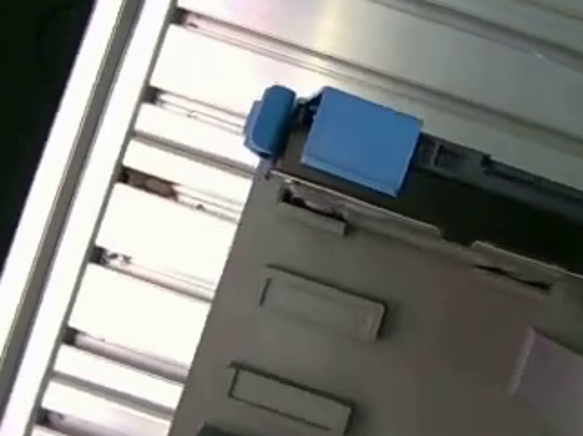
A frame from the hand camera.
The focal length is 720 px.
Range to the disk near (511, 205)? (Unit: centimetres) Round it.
18 centimetres

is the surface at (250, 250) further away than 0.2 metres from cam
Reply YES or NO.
YES

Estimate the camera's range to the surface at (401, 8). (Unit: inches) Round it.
13 inches

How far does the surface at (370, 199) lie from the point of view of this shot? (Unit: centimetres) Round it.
18 centimetres

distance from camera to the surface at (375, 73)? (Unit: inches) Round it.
13 inches

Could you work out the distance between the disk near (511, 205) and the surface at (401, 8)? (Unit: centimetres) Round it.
19 centimetres

